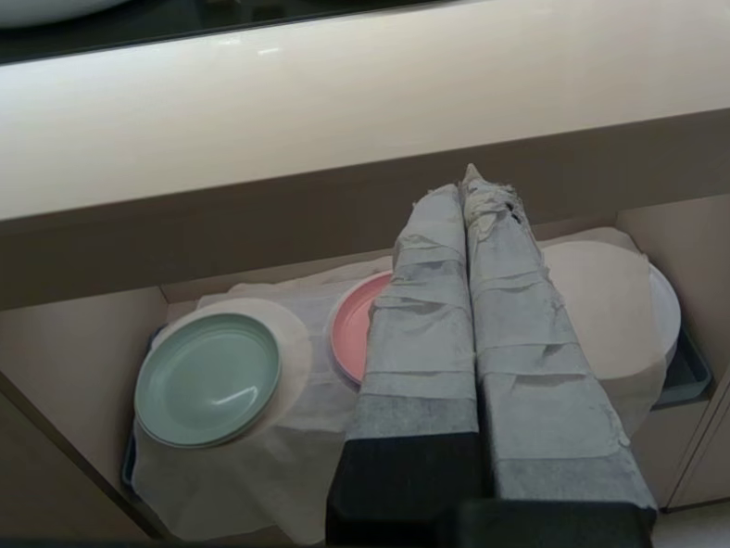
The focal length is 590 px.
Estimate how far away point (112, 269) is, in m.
0.47
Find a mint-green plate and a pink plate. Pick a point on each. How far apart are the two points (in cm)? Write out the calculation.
Mint-green plate: pixel (207, 381), depth ≈ 78.7 cm
Pink plate: pixel (351, 314), depth ≈ 83.9 cm
Gap in the image plane ≈ 20.4 cm
Depth gap = 83.9 - 78.7 = 5.2 cm
Straight-line distance = sqrt(gap in the image plane^2 + depth gap^2) = sqrt(20.4^2 + 5.2^2) = 21.1 cm
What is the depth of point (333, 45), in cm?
57.9
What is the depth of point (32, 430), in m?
0.59
